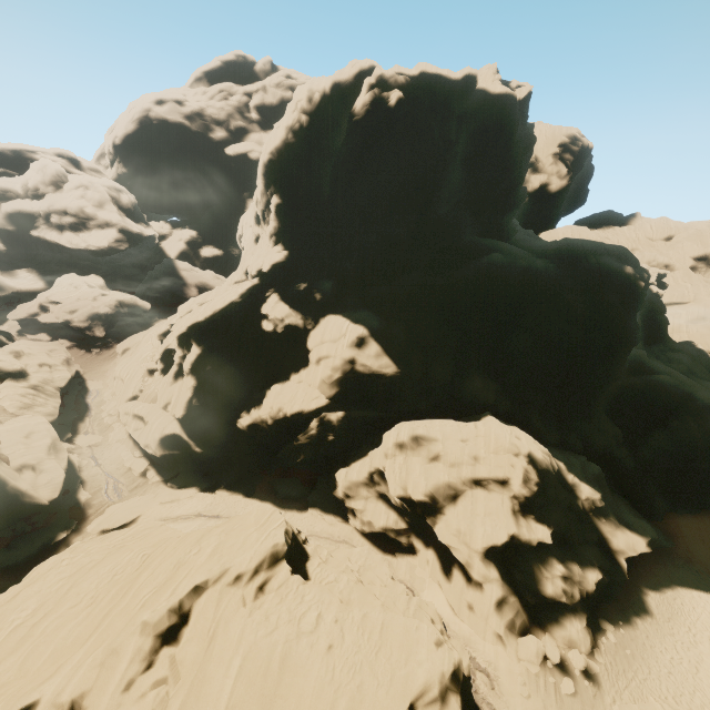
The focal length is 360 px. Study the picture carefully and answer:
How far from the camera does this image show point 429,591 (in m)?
27.5

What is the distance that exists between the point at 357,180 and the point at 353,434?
26239 millimetres

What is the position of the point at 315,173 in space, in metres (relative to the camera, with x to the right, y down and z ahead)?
(-4.22, -19.45, 38.06)

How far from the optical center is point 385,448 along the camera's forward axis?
94.7 ft

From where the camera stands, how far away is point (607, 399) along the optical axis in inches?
1689

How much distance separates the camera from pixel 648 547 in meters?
30.0

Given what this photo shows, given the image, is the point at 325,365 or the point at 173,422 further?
the point at 173,422

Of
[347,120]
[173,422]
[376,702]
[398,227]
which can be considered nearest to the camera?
[376,702]

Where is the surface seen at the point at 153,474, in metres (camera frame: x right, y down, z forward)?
(-22.01, 13.04, 38.81)

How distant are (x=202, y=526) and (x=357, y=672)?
2520 cm

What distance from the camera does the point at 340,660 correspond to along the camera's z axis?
1233 centimetres

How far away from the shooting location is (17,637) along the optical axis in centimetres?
1555

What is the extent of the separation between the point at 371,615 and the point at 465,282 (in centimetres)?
3550

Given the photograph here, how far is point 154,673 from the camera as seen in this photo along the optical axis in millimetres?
12289

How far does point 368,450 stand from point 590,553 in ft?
63.6

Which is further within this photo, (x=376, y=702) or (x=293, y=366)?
(x=293, y=366)

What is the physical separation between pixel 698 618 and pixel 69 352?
3154 inches

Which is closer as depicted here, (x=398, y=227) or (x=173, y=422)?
(x=173, y=422)

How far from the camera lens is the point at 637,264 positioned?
133 feet

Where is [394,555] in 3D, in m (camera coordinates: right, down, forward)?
(3.41, 17.32, 30.70)

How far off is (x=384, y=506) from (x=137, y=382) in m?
35.7

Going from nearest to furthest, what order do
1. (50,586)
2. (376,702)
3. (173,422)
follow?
1. (376,702)
2. (50,586)
3. (173,422)

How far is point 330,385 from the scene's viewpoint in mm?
35312
